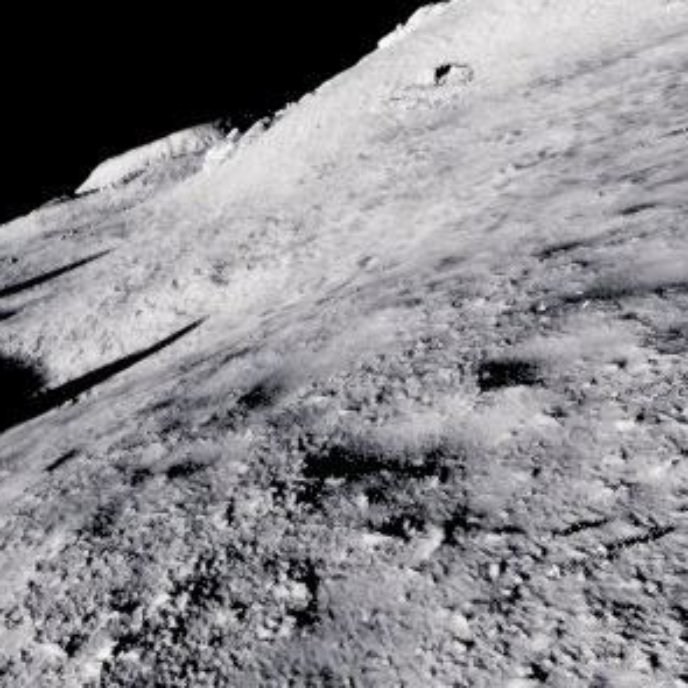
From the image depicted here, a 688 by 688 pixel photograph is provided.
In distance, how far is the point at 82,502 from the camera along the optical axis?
187 inches

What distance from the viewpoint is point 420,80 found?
61.6m

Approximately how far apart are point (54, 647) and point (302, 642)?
1.16 meters

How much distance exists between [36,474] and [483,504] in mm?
4704

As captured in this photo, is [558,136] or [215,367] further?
[558,136]

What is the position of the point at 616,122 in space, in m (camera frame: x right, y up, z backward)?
(7.74, 6.51, -22.04)

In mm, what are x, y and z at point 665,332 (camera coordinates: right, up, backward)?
(1522, 89, -3868)

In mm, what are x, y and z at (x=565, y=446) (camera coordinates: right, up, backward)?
(816, -364, -3058)

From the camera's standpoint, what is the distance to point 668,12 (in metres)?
45.7

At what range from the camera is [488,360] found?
4.48m

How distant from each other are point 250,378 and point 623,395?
401 centimetres

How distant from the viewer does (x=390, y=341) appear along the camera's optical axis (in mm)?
5994

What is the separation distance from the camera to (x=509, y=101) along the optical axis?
45.2 meters

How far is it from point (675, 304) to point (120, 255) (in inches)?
2785

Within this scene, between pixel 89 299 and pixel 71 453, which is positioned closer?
pixel 71 453

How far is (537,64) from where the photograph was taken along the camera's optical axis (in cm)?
5215

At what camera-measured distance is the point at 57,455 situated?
22.8 feet

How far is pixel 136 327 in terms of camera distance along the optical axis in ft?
125

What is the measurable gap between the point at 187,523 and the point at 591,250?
13.6 ft

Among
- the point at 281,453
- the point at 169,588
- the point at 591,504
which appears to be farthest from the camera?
the point at 281,453

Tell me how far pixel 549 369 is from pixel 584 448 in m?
0.98

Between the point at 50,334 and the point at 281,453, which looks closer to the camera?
the point at 281,453

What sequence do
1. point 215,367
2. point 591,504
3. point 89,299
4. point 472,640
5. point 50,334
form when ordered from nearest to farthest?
1. point 472,640
2. point 591,504
3. point 215,367
4. point 50,334
5. point 89,299
